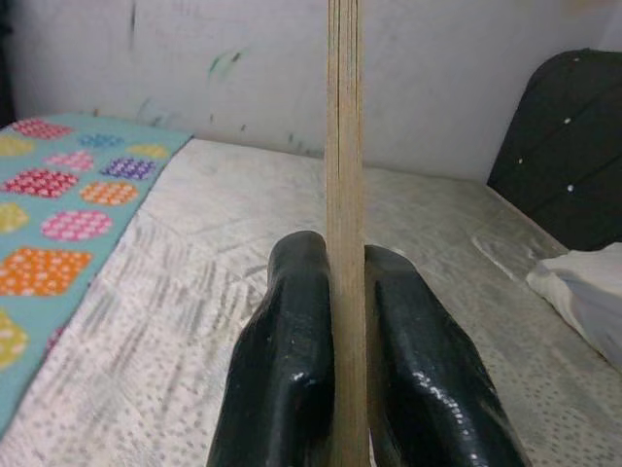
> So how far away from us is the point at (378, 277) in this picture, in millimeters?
73mm.
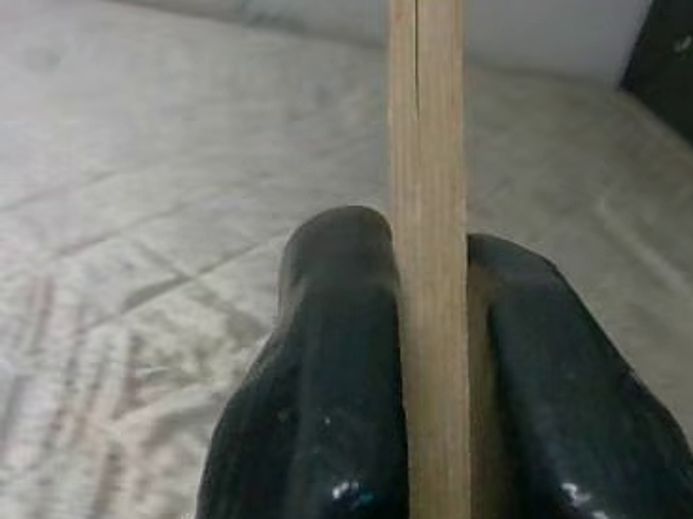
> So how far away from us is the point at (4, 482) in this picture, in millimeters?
516mm.
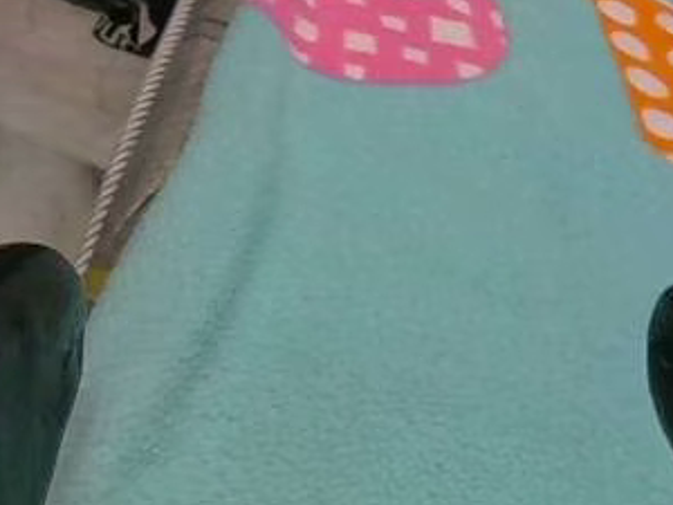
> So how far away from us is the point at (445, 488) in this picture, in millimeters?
209mm.
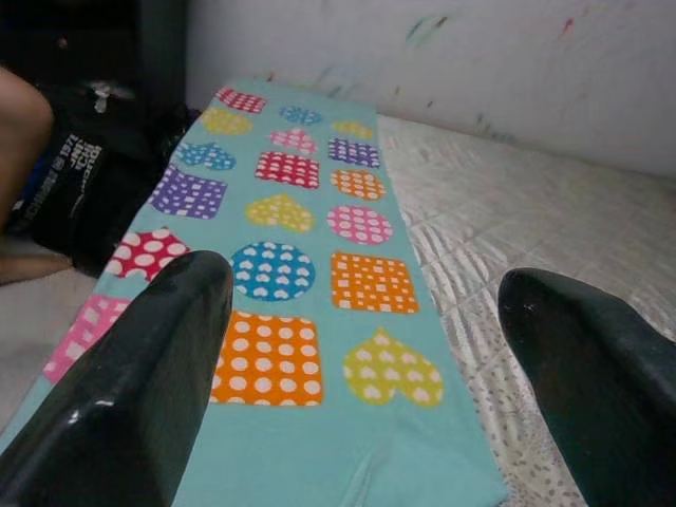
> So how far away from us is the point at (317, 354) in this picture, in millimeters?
533mm.
